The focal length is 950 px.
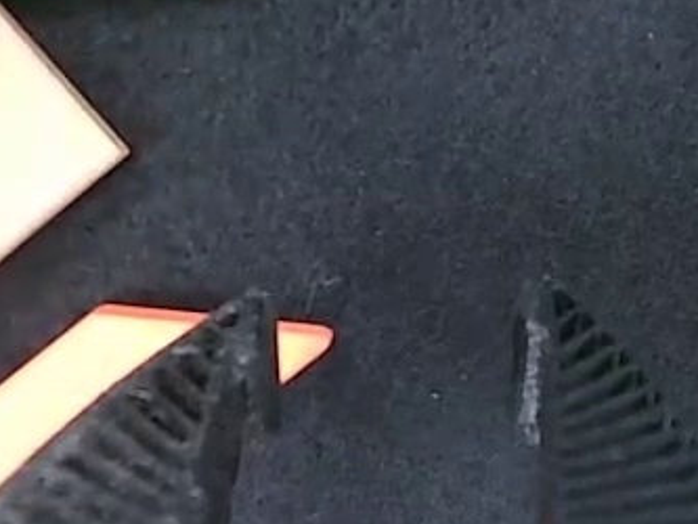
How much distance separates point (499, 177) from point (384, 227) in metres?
0.02

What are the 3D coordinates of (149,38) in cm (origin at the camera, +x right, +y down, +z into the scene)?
(-2.9, -3.3, 13.9)

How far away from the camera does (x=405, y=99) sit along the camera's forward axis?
0.474 feet

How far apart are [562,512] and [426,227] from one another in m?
0.06

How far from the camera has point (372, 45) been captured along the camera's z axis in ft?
0.47

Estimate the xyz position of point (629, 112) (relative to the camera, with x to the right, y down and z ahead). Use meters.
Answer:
(0.044, -0.024, 0.148)

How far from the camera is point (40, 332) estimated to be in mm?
145

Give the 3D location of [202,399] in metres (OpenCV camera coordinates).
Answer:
(-0.017, 0.015, 0.109)

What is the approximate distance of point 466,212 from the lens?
0.15 meters

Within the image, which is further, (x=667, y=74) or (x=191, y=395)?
(x=667, y=74)

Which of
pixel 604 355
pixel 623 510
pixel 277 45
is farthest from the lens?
pixel 277 45

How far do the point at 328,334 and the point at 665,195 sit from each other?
0.191ft

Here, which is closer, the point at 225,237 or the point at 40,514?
the point at 40,514

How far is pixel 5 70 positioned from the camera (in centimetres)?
13.1

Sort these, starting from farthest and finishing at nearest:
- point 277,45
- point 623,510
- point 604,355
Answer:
point 277,45 > point 604,355 > point 623,510

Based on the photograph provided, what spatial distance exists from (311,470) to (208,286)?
3.4 centimetres

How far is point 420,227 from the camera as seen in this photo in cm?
14.8

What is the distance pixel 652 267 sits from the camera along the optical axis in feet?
0.50

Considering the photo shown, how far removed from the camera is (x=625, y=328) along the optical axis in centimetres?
15.4

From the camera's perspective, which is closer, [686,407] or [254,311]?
[254,311]

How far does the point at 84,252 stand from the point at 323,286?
0.04 meters

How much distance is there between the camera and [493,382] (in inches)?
6.05

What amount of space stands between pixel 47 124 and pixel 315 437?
0.06m
